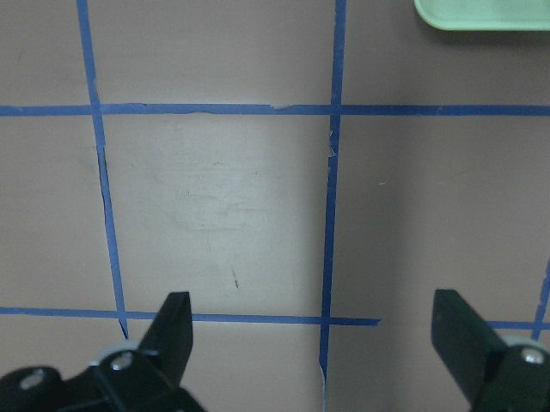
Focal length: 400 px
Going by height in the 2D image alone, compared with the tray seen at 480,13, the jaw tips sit lower.
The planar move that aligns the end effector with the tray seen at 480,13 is 6.4 inches to the right and 6.5 inches up.
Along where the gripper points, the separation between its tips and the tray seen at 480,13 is 9.7 inches.
